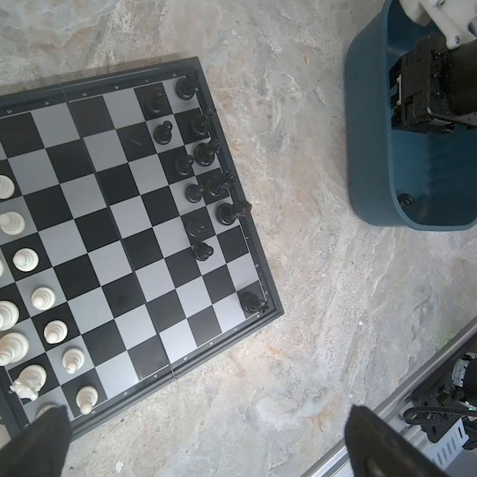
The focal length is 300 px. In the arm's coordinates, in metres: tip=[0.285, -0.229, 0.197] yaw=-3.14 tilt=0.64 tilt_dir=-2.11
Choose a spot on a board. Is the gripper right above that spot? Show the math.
Board: at (147, 305)
Spot straight below the gripper: (132, 331)
Error right in the image ≈ 0.013 m
Error up in the image ≈ 0.020 m
Image right, in the arm's axes = (cos(yaw), sin(yaw)) = (cos(-3.14), sin(-3.14)) = (-1.000, -0.002)
Image up, in the arm's axes = (-sin(yaw), cos(yaw)) = (0.002, -1.000)
Move = error right × image right + error up × image up = 0.013 × (-1.000, -0.002) + 0.020 × (0.002, -1.000) = (-0.013, -0.020) m
Goal = tip + move = (0.285, -0.229) + (-0.013, -0.020) = (0.272, -0.249) m
Distance to move = √((-0.013)² + (-0.020)²) = 0.024 m
Lined up (within 0.02 m)? 0.024 ≥ 0.02, so no
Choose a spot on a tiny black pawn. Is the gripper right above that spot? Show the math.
Tiny black pawn: at (203, 250)
Spot straight below the gripper: (132, 331)
Error right in the image ≈ 0.059 m
Error up in the image ≈ 0.064 m
Image right, in the arm's axes = (cos(yaw), sin(yaw)) = (cos(-3.14), sin(-3.14)) = (-1.000, -0.002)
Image up, in the arm's axes = (-sin(yaw), cos(yaw)) = (0.002, -1.000)
Move = error right × image right + error up × image up = 0.059 × (-1.000, -0.002) + 0.064 × (0.002, -1.000) = (-0.059, -0.064) m
Goal = tip + move = (0.285, -0.229) + (-0.059, -0.064) = (0.226, -0.293) m
Distance to move = √((-0.059)² + (-0.064)²) = 0.087 m
Lined up (within 0.02 m)? 0.087 ≥ 0.02, so no
